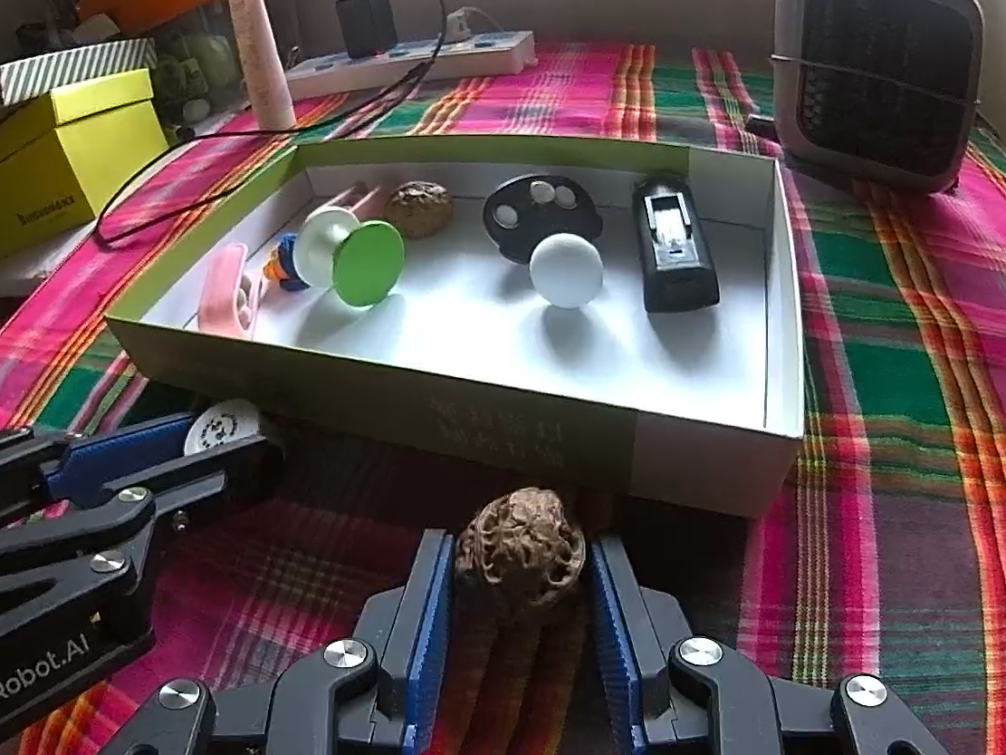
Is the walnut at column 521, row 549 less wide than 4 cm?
Yes
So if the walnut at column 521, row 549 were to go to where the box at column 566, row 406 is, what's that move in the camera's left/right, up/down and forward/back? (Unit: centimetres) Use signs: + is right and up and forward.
[1.0, 2.7, 2.0]
